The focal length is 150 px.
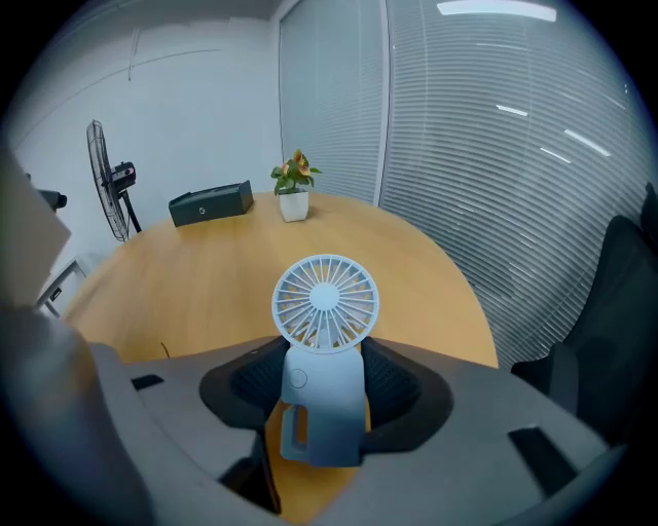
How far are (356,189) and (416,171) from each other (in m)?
0.357

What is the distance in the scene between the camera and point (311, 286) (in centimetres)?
10.1

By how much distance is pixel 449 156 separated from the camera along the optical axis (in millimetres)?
412

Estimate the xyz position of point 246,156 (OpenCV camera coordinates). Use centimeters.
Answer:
(-74.9, -94.2, 117.8)

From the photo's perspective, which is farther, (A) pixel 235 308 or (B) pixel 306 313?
(A) pixel 235 308

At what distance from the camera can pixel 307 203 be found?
33.9 centimetres

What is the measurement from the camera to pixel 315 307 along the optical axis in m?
0.094

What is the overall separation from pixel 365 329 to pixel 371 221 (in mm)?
332

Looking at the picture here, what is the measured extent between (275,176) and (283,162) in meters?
1.330

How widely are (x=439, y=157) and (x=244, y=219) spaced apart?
2.294 feet

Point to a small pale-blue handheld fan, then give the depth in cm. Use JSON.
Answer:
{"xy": [324, 307], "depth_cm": 9.4}

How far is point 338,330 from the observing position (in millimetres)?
87

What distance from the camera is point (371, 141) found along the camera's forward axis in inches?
24.68

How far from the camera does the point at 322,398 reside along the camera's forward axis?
0.073 metres

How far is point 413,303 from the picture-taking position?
0.166 m

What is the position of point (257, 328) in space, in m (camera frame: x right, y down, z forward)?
(-0.069, 0.068, 0.138)

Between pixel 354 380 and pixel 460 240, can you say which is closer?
pixel 354 380

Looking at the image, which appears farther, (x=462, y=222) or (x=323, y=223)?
(x=462, y=222)
